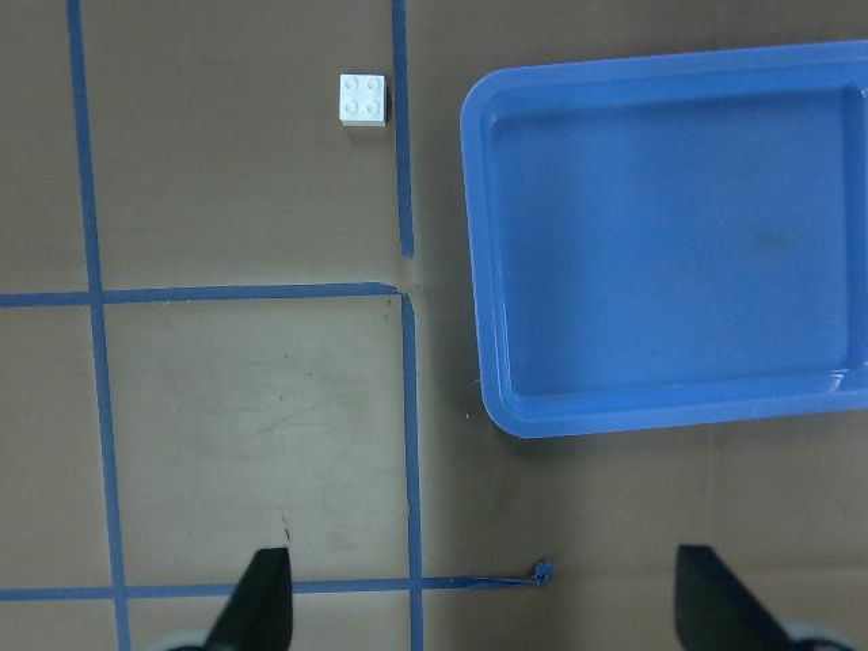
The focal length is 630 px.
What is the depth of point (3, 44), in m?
0.466
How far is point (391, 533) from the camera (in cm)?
50.7
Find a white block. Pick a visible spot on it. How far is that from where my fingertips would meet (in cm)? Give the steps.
Where the fingertips would meet: pixel (486, 553), depth: about 16.0 cm
White block: pixel (362, 91), depth: about 45.3 cm
Ahead = object depth - fingertip depth = 45.3 - 16.0 = 29.3 cm
Right of the fingertips: about -6.6 cm
Down from the fingertips: about -22.8 cm
Distance = sqrt(ahead^2 + right^2 + down^2) = sqrt(29.3^2 + (-6.6)^2 + (-22.8)^2) = 37.7 cm
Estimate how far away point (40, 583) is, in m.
0.508
